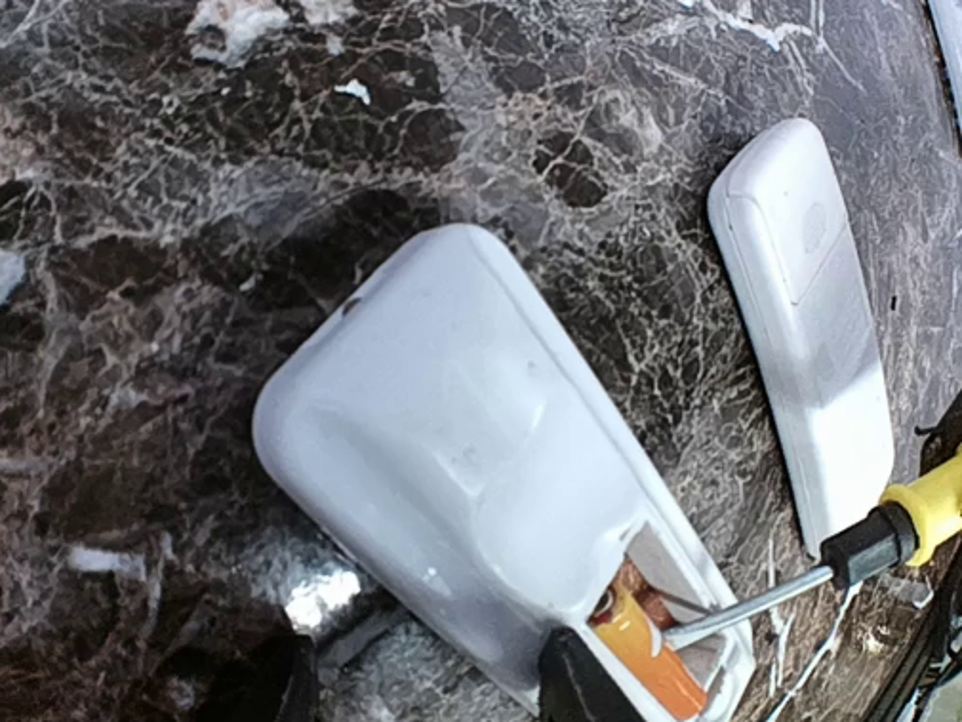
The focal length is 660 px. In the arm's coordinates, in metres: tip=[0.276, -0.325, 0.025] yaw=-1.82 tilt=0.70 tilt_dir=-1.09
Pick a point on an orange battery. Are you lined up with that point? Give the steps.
Orange battery: pixel (620, 621)
Spot straight below the gripper: (390, 631)
Offset right in the image ~ 0.032 m
Offset up in the image ~ 0.002 m
Image right, in the arm's axes = (cos(yaw), sin(yaw)) = (cos(-1.82), sin(-1.82)) = (-0.247, -0.969)
Image up, in the arm's axes = (-sin(yaw), cos(yaw)) = (0.969, -0.247)
Move = offset right * image right + offset up * image up = 0.032 * (-0.247, -0.969) + 0.002 * (0.969, -0.247) = (-0.006, -0.032) m
Target = tip + move = (0.276, -0.325) + (-0.006, -0.032) = (0.270, -0.357) m
Length of the move = sqrt((-0.006)**2 + (-0.032)**2) = 0.033 m
Lined up (within 0.02 m)? 0.033 >= 0.02, so no
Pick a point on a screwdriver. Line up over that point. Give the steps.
Screwdriver: pixel (921, 513)
Spot straight below the gripper: (390, 631)
Offset right in the image ~ 0.093 m
Offset up in the image ~ 0.011 m
Image right, in the arm's axes = (cos(yaw), sin(yaw)) = (cos(-1.82), sin(-1.82)) = (-0.247, -0.969)
Image up, in the arm's axes = (-sin(yaw), cos(yaw)) = (0.969, -0.247)
Move = offset right * image right + offset up * image up = 0.093 * (-0.247, -0.969) + 0.011 * (0.969, -0.247) = (-0.012, -0.093) m
Target = tip + move = (0.276, -0.325) + (-0.012, -0.093) = (0.264, -0.418) m
Length of the move = sqrt((-0.012)**2 + (-0.093)**2) = 0.094 m
Lined up before moving (within 0.02 m)? 0.094 >= 0.02, so no
